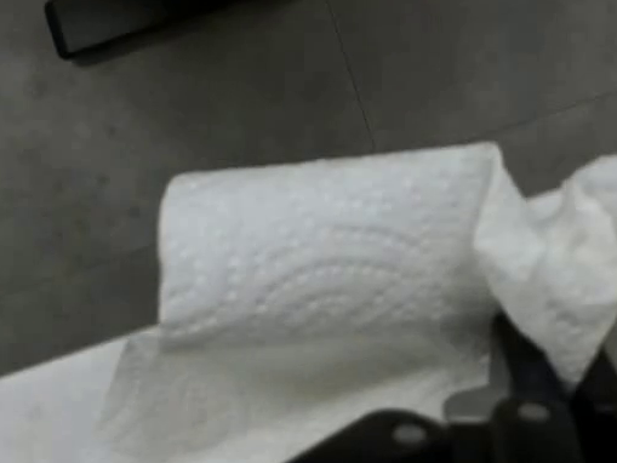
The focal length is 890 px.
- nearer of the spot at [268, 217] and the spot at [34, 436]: The spot at [268, 217]
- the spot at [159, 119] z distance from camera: 111.0 cm
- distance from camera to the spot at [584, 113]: 103.4 cm
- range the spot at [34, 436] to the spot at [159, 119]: 94.3 cm
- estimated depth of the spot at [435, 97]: 106.0 cm
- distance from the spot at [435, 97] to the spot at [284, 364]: 92.0 cm
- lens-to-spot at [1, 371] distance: 113.1 cm
